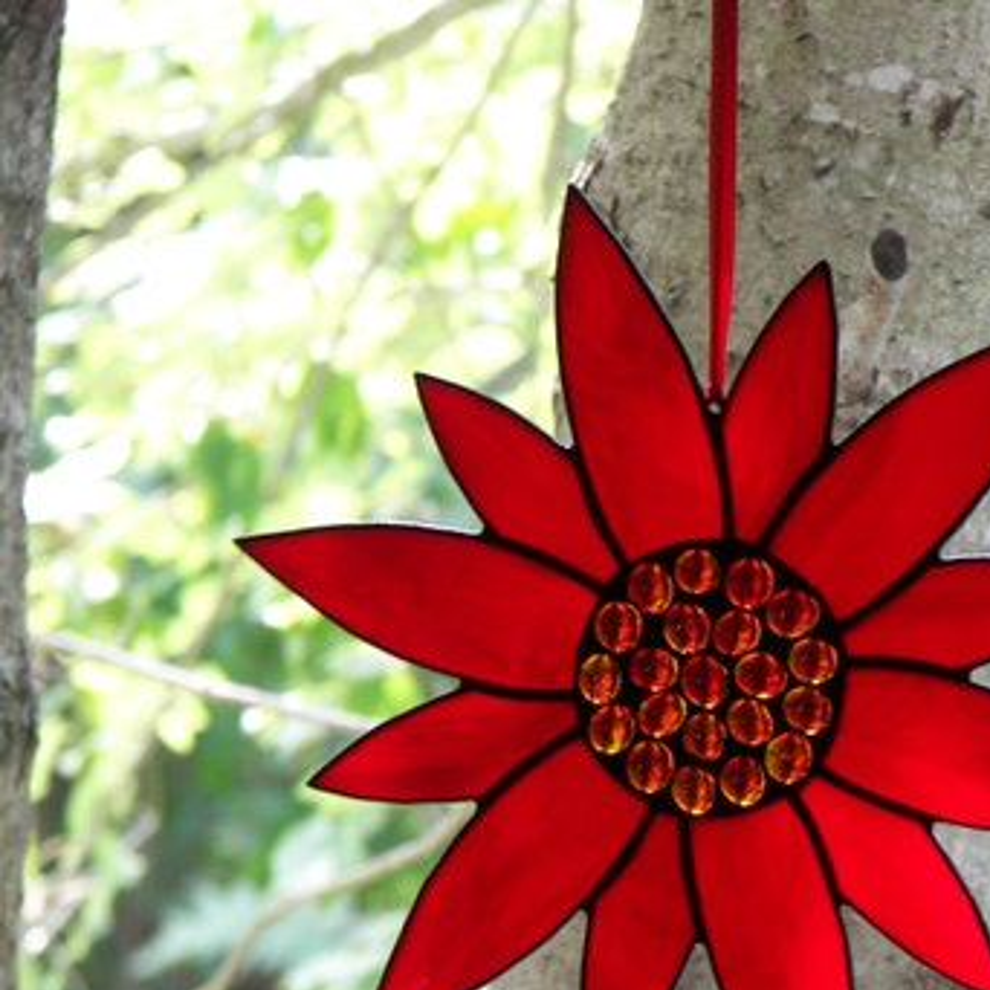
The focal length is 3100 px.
<question>Under 0.9 meters from the camera, the tree branch at <235, 959>? (Y/N)</question>
<answer>N</answer>
<question>What's the depth of the red flower suncatcher at <713, 681> in this frame? Reply in plain English.</question>
<answer>Around 1.051 meters.</answer>
<question>How far back from the lens is the red glass petal at <629, 395>? Reply in plain English.</question>
<answer>1.047 meters or so.</answer>
<question>Give the depth of the point at <675, 24> relative to the camera. Reply in plain English.</question>
<answer>Looks like 1.111 meters.</answer>
<question>Distance of the point at <924, 953> from camera < 0.5 meters? (Y/N)</question>
<answer>N</answer>
<question>what is distance between the tree branch at <235, 959> and the point at <675, 24>
Reply in plain English.</question>
<answer>Roughly 0.706 meters.</answer>
<question>Estimate how far from the lens the point at <649, 230> is. Reply in plain English.</question>
<answer>Approximately 1.099 meters.</answer>
